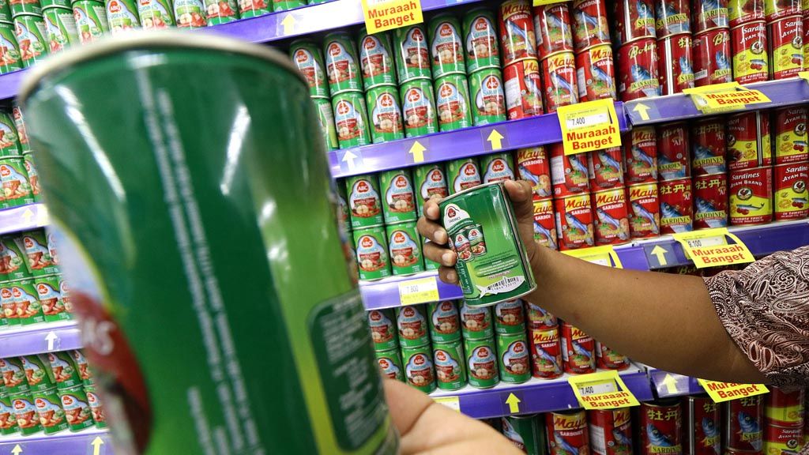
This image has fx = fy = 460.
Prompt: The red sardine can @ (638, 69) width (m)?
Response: 0.049

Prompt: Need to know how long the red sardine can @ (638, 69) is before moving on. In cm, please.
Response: 7.6

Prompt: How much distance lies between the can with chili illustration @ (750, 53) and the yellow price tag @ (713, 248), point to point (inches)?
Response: 9.6

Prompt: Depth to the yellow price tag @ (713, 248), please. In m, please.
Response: 0.576

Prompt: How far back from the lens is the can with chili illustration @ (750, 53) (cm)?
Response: 56.6

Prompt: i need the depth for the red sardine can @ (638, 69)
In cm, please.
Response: 57.5

